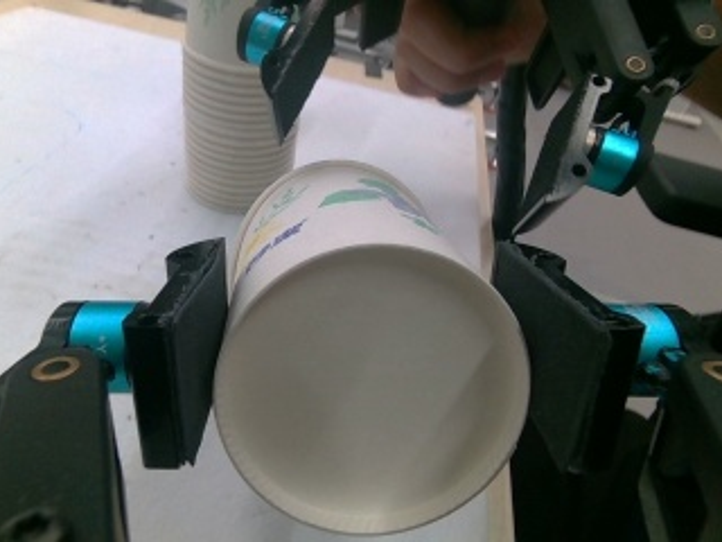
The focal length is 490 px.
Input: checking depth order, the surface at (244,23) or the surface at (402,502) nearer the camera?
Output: Should be the surface at (402,502).
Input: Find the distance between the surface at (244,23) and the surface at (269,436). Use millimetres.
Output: Best guess: 119 mm.
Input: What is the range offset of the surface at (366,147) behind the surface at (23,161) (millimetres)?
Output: The surface at (366,147) is farther by 112 mm.
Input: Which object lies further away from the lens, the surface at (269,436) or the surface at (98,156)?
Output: That's the surface at (98,156).
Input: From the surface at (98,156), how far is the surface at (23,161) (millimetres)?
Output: approx 47 mm
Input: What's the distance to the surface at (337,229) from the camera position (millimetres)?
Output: Looks like 85 mm.
